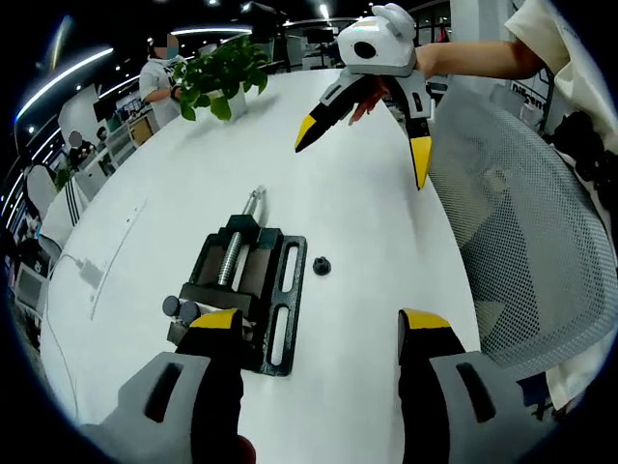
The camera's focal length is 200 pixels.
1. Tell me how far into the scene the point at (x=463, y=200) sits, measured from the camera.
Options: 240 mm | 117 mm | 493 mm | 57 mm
240 mm
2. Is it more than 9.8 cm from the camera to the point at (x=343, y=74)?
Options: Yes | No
Yes
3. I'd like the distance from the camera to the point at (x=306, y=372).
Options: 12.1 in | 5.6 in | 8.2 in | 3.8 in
5.6 in
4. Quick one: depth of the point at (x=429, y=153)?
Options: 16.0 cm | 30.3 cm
16.0 cm
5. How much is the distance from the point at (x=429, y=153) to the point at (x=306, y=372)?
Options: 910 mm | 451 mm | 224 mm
224 mm
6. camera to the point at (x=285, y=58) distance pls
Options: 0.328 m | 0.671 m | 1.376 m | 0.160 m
1.376 m
